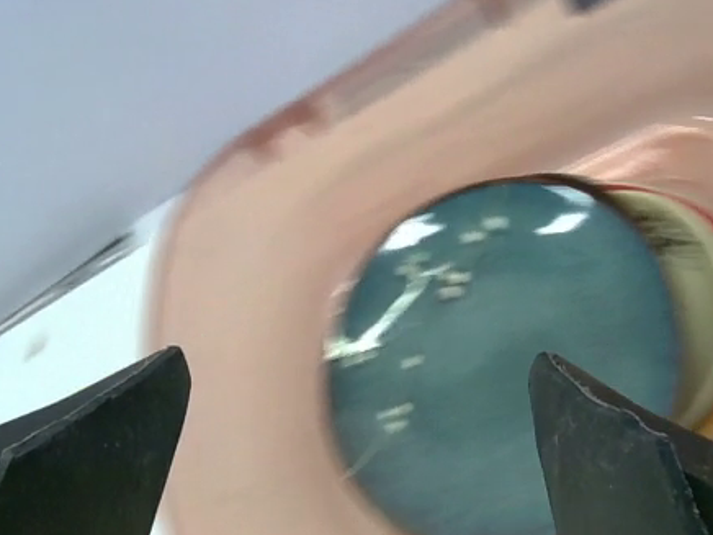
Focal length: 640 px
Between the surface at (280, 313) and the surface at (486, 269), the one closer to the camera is the surface at (486, 269).
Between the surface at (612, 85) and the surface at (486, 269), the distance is eight inches.
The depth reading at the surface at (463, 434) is fourteen inches.
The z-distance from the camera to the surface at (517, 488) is twelve inches.
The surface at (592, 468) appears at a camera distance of four inches.
